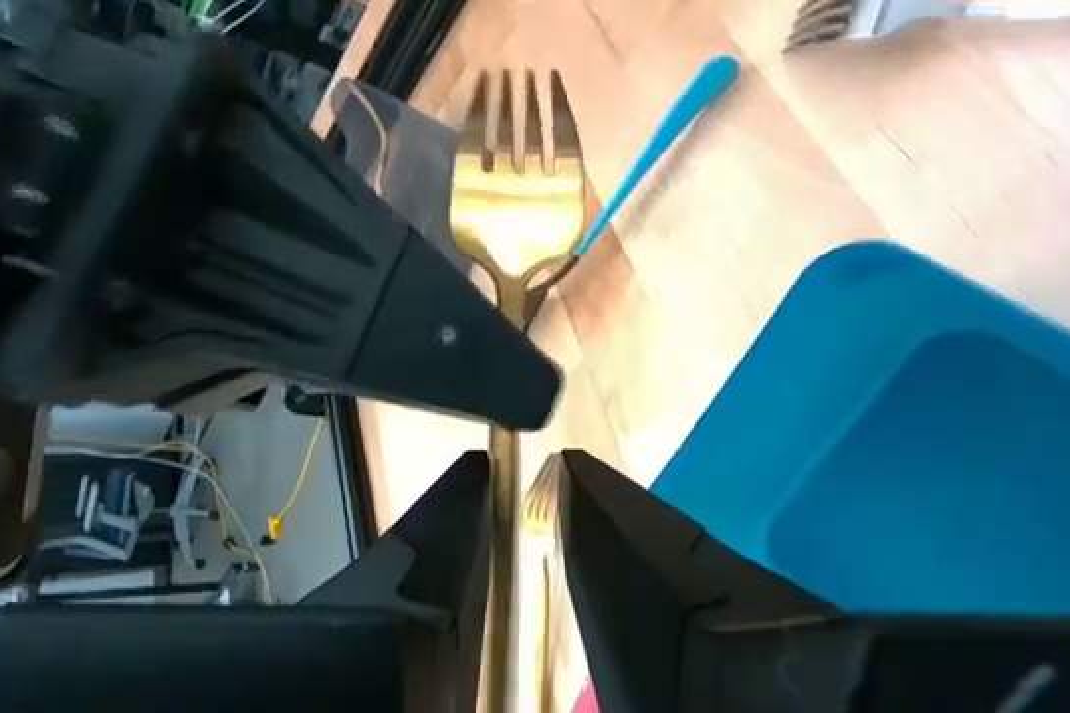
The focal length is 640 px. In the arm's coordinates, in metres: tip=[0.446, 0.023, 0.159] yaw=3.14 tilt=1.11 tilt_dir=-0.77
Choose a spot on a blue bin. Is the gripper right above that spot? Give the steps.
Blue bin: pixel (880, 464)
Where the gripper would land: (935, 517)
Gap right in the image ≈ -0.013 m
Gap up in the image ≈ 0.018 m
Image right, in the arm's axes = (cos(yaw), sin(yaw)) = (cos(3.14), sin(3.14)) = (-1.000, 0.002)
Image up, in the arm's axes = (-sin(yaw), cos(yaw)) = (-0.002, -1.000)
Move = gap right * image right + gap up * image up = -0.013 * (-1.000, 0.002) + 0.018 * (-0.002, -1.000) = (0.013, -0.018) m
New position = tip + move = (0.446, 0.023) + (0.013, -0.018) = (0.459, 0.005) m
Length of the move = sqrt(0.013^2 + (-0.018)^2) = 0.022 m
Lined up (within 0.02 m)? 0.022 >= 0.02, so no
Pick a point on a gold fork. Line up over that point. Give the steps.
Gold fork: pixel (516, 179)
Where the gripper would land: (935, 517)
Gap right in the image ≈ 0.005 m (measured in the arm's xy plane; from this camera angle, the point appears left of the landing spot)
Gap up in the image ≈ 0.055 m
Image right, in the arm's axes = (cos(yaw), sin(yaw)) = (cos(3.14), sin(3.14)) = (-1.000, 0.002)
Image up, in the arm's axes = (-sin(yaw), cos(yaw)) = (-0.002, -1.000)
Move = gap right * image right + gap up * image up = 0.005 * (-1.000, 0.002) + 0.055 * (-0.002, -1.000) = (-0.005, -0.055) m
New position = tip + move = (0.446, 0.023) + (-0.005, -0.055) = (0.441, -0.032) m
Length of the move = sqrt((-0.005)^2 + (-0.055)^2) = 0.055 m
Lined up before moving (within 0.02 m)? 0.055 >= 0.02, so no
